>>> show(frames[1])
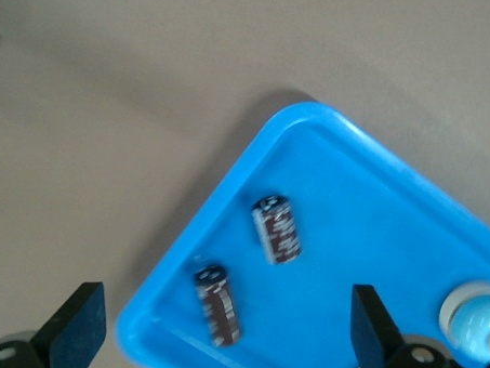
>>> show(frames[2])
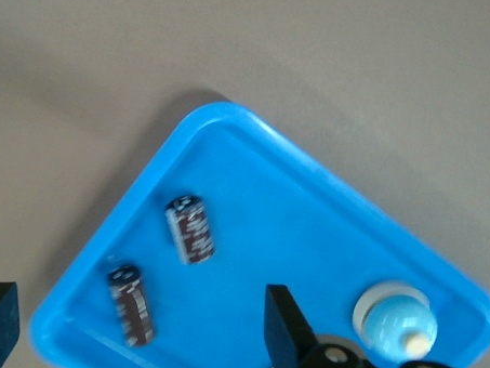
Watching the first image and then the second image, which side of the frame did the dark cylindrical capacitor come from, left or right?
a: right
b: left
a: right
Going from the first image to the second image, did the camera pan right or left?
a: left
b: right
b: right
